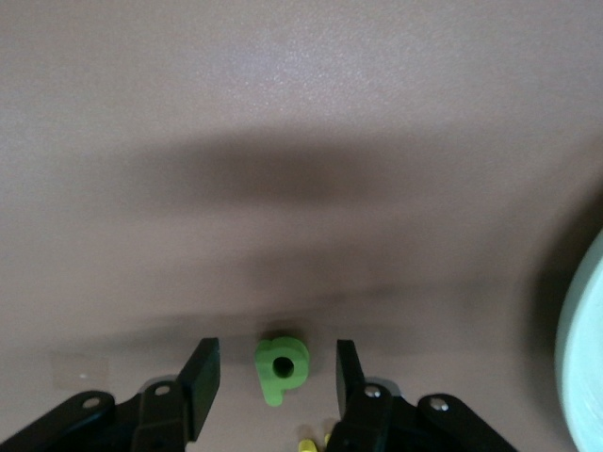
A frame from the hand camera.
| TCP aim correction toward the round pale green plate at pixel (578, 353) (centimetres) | 12.5 right, 0.9 up |
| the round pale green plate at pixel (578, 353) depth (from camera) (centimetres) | 15.0 |
